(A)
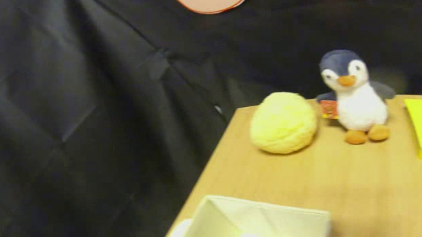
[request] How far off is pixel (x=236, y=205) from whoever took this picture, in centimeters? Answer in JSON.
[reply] {"estimate_cm": 27.2}
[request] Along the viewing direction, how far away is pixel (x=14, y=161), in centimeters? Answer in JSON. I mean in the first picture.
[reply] {"estimate_cm": 53.7}
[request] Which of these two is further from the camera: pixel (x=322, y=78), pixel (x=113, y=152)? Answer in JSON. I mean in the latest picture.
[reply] {"estimate": "pixel (x=113, y=152)"}
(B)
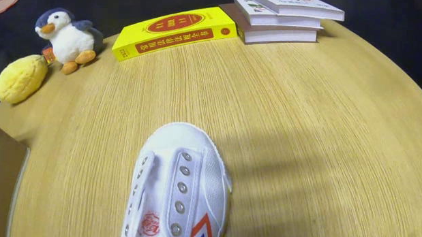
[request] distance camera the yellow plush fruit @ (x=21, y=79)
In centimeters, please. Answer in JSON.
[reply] {"estimate_cm": 42.4}
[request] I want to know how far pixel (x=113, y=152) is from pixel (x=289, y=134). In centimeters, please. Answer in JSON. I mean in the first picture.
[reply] {"estimate_cm": 65.0}
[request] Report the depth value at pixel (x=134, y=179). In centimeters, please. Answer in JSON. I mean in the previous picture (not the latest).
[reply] {"estimate_cm": 83.0}
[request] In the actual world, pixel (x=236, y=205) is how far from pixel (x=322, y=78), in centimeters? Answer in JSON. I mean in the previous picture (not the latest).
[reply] {"estimate_cm": 62.6}
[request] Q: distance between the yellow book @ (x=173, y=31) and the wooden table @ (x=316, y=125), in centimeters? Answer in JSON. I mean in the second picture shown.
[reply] {"estimate_cm": 33.6}
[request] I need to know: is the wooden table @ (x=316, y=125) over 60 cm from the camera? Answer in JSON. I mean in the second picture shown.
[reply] {"estimate": false}
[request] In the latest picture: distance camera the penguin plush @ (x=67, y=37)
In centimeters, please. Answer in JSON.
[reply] {"estimate_cm": 43.9}
